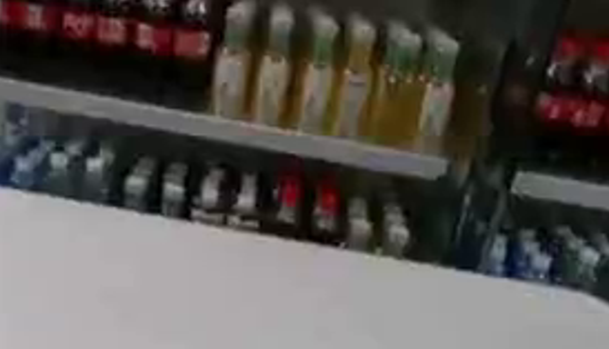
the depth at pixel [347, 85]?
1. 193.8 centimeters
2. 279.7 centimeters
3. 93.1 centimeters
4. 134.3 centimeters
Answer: 4
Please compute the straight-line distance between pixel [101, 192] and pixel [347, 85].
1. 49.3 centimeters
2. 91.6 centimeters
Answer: 1
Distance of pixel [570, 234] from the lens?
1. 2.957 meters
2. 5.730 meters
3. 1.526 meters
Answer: 3
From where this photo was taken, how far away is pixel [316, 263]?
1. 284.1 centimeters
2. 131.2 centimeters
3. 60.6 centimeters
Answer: 3
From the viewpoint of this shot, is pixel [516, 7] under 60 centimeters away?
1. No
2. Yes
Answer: 1
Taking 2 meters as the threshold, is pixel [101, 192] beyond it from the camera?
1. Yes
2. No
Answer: 2
